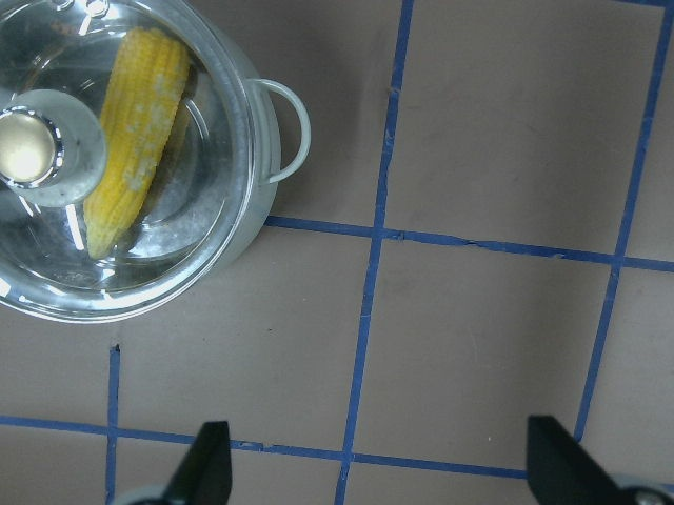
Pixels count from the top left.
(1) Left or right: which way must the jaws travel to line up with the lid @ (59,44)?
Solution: left
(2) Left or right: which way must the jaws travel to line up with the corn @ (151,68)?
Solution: left
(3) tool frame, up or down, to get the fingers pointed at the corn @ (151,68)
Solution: up
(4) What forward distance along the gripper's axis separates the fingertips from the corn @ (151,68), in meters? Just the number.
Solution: 0.218
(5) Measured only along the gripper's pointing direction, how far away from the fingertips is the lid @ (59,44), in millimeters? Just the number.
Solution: 239
